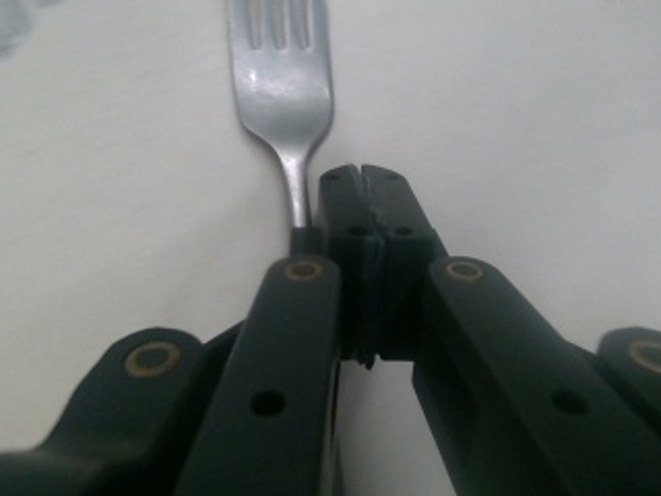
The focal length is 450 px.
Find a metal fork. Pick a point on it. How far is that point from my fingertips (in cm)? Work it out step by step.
Where the fingertips would meet: at (348, 228), depth ≈ 10.8 cm
Metal fork: at (277, 29), depth ≈ 10.8 cm
Forward = object depth - fingertip depth = 10.8 - 10.8 = 0.0 cm
Right of the fingertips ≈ -1.7 cm
Down from the fingertips ≈ -4.8 cm
Distance = √(forward² + right² + down²) = √(0.0² + (-1.7)² + (-4.8)²) = 5.1 cm
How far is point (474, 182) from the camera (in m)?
0.117
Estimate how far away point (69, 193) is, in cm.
9.9
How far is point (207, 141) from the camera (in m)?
0.104
